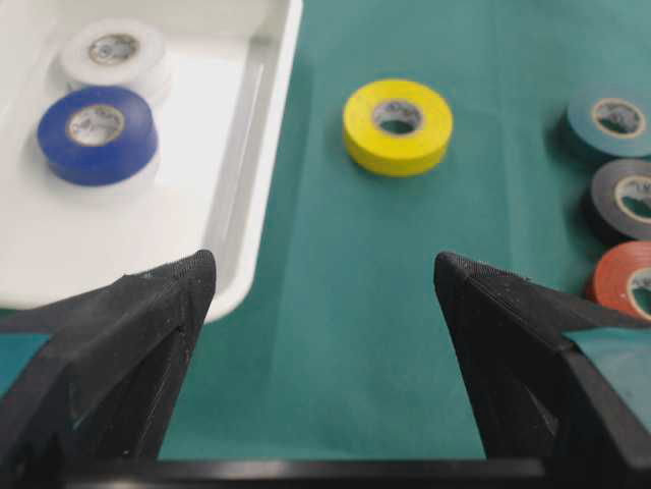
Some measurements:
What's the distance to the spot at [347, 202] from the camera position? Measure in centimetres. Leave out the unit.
43
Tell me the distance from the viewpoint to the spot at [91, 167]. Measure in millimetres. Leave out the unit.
414
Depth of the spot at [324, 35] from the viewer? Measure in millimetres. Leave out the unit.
521
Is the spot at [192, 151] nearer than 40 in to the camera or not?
yes
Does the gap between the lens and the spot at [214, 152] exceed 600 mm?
no
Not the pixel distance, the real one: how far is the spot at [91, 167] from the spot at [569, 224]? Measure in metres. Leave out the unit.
0.31
